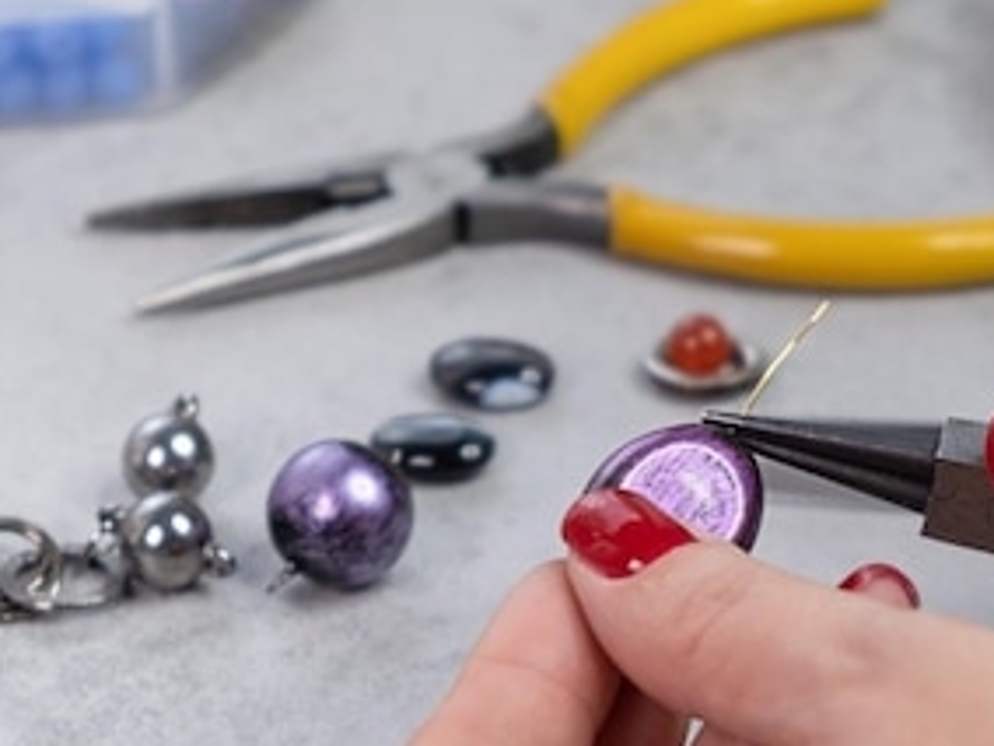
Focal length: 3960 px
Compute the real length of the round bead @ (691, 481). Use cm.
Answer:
1.8 centimetres
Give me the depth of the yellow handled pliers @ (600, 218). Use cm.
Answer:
53.9 centimetres
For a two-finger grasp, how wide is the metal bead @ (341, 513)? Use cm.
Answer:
1.7 centimetres
